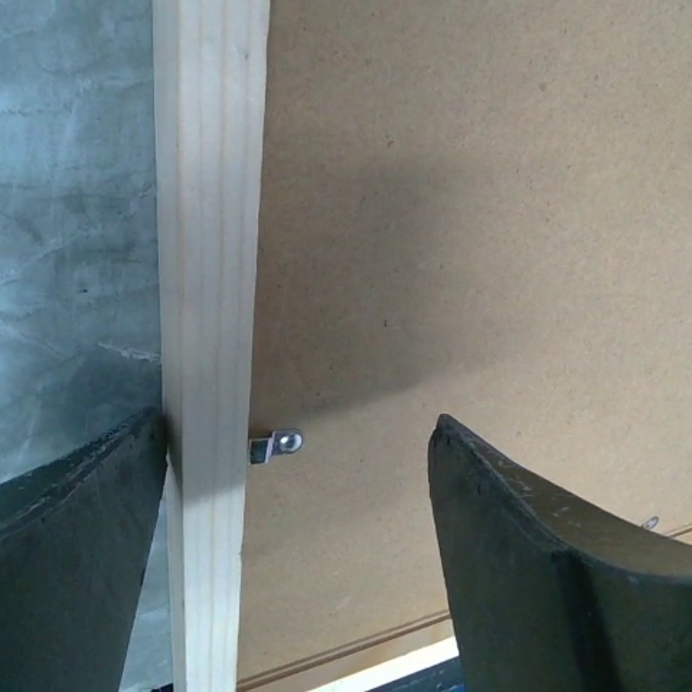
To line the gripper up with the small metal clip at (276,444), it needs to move 6 millimetres left.
